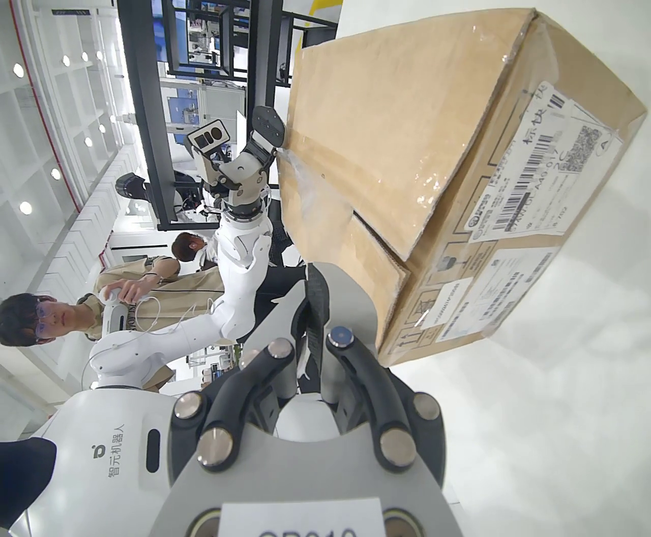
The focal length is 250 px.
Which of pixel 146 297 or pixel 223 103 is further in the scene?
pixel 223 103

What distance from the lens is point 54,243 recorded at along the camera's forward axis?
12.464 ft

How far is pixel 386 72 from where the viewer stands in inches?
5.78

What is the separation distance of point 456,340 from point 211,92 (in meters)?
3.795

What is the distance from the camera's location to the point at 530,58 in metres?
0.086

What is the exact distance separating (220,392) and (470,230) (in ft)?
0.508

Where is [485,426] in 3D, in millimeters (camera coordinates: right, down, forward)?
(209, 189, 286)

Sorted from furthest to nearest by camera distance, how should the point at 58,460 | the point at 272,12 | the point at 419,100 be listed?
the point at 272,12 > the point at 58,460 > the point at 419,100

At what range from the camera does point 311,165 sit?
26.6 centimetres

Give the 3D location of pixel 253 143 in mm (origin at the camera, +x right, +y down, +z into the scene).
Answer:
(-88, -182, 347)

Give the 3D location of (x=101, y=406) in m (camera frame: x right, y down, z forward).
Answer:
(-0.375, 0.240, 0.424)

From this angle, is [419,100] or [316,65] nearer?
[419,100]

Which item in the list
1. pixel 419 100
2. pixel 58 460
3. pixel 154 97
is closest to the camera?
pixel 419 100

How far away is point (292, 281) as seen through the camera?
3.576ft

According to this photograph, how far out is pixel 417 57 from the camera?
124mm

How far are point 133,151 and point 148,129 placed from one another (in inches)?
220.87

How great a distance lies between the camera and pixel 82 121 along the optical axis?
159.76 inches

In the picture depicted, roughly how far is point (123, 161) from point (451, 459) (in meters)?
6.305

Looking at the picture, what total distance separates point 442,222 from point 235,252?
41.1 centimetres

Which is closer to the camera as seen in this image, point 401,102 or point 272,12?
point 401,102

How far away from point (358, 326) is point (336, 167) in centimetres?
16.8

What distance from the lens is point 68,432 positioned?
371mm

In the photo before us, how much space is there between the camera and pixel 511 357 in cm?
25.5
